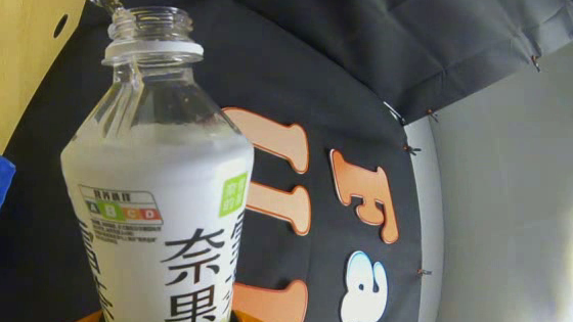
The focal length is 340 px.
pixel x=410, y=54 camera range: 125.2cm.
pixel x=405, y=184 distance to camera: 135.8cm.
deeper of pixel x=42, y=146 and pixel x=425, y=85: Pixel x=425, y=85.
